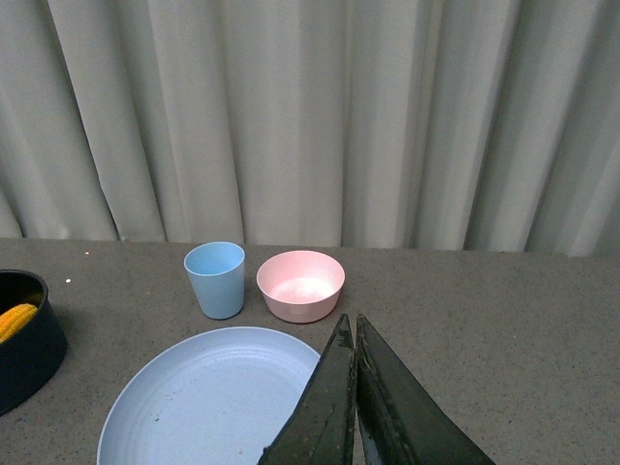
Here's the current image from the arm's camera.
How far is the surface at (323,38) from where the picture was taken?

Approx. 51.5 centimetres.

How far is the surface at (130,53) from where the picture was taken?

Approx. 54.9 centimetres.

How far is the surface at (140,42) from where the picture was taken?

Approx. 53.9 centimetres.

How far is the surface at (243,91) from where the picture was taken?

Approx. 56.0 centimetres.

